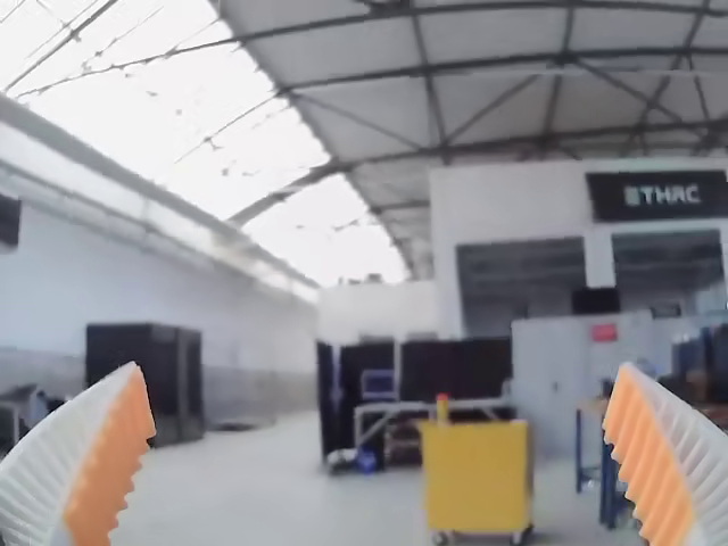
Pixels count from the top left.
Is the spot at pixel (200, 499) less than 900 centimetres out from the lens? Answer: Yes.
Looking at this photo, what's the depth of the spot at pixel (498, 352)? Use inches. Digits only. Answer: 238.8
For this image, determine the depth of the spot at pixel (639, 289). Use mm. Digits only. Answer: 6075
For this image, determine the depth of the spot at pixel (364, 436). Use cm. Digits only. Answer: 680.2
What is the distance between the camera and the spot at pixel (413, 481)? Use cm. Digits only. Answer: 599.1
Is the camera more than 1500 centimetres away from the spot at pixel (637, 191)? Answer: No.
